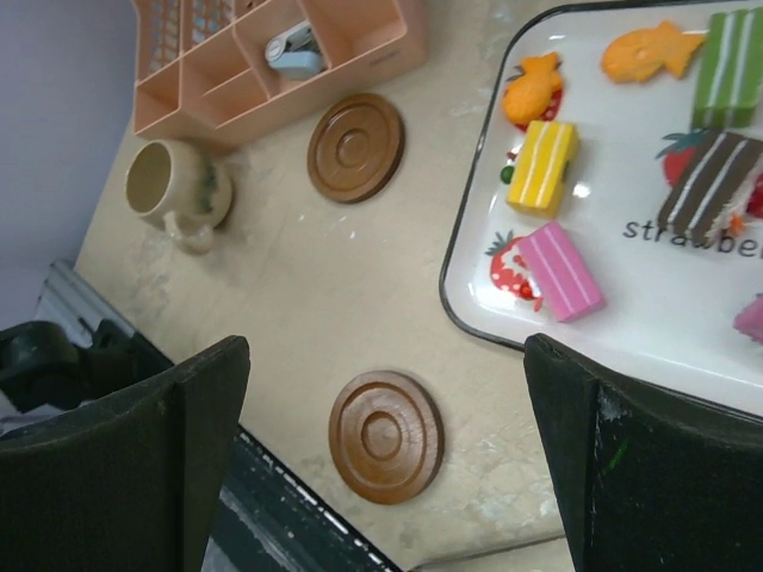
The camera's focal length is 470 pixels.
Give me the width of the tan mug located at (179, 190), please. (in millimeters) 119 millimeters
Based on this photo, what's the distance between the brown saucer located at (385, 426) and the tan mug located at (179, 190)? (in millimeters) 317 millimeters
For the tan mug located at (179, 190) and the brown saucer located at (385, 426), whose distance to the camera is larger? The tan mug
